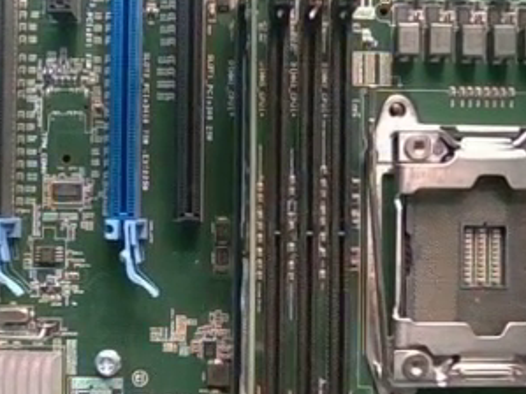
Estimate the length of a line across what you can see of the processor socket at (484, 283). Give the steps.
Physical span ≈ 8.3 cm
Opposite edges: (484, 127), (484, 386)
Span in the image = 386 − 127 = 259 px
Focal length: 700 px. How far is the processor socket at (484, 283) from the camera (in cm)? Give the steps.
Distance from the camera = focal length × physical span ÷ span in the image = 700 × 8.3 ÷ 259 = 22.4 cm
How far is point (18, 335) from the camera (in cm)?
22.3
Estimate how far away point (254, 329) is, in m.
0.222
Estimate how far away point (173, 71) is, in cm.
22.6
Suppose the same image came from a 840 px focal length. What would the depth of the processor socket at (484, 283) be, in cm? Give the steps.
Distance from the camera = focal length × physical span ÷ span in the image = 840 × 8.3 ÷ 259 = 26.9 cm
